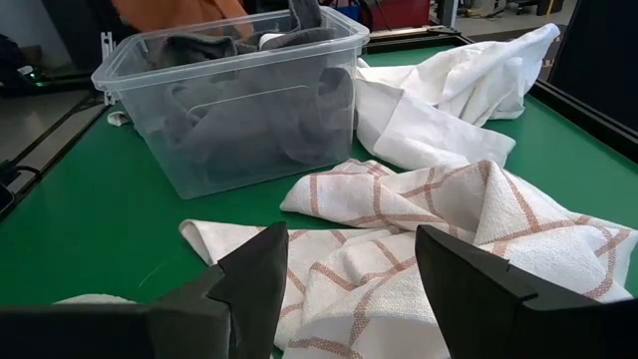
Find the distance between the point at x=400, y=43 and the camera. Close to 0.724 meters.
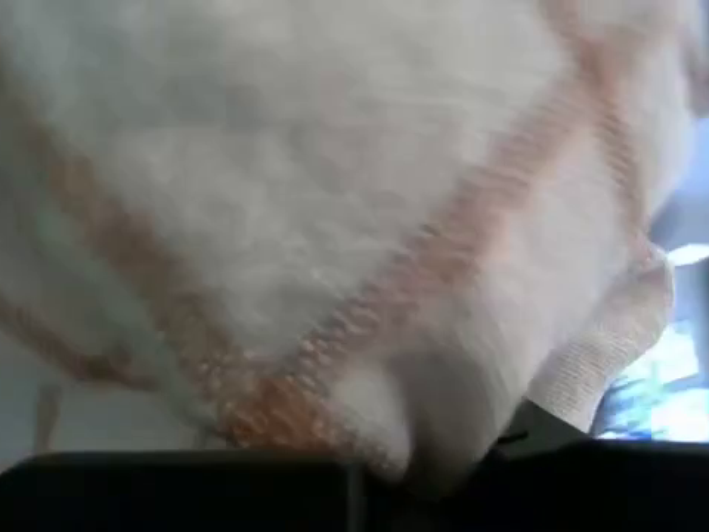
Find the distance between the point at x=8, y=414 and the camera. Close to 0.228 meters.
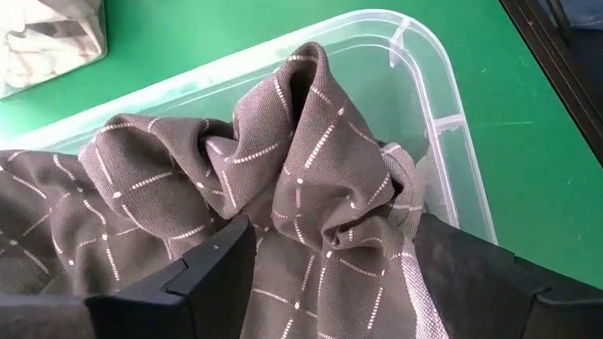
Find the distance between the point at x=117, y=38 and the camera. Close to 0.368 meters.
